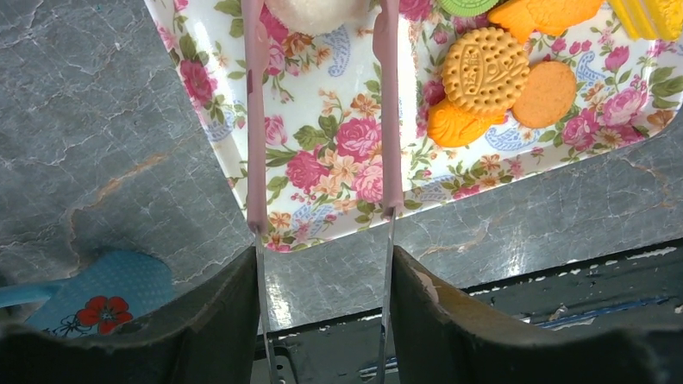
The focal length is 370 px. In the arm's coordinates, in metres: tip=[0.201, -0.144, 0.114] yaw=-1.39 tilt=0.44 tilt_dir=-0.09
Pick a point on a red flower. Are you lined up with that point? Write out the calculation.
Red flower: pixel (105, 315)
Going straight down, the gripper lands at: (304, 165)
Offset right in the picture ≈ -0.109 m
Offset up in the picture ≈ -0.050 m
Picture right, in the arm's axes = (cos(yaw), sin(yaw)) = (cos(-1.39), sin(-1.39)) = (0.180, -0.984)
Picture up, in the arm's axes = (-sin(yaw), cos(yaw)) = (0.984, 0.180)
Move = offset right × picture right + offset up × picture up = -0.109 × (0.180, -0.984) + (-0.050) × (0.984, 0.180) = (-0.069, 0.098) m
New position = tip + move = (0.201, -0.144) + (-0.069, 0.098) = (0.132, -0.046) m
Distance to move = √((-0.069)² + 0.098²) = 0.120 m
Lined up (within 0.02 m)? 0.120 ≥ 0.02, so no
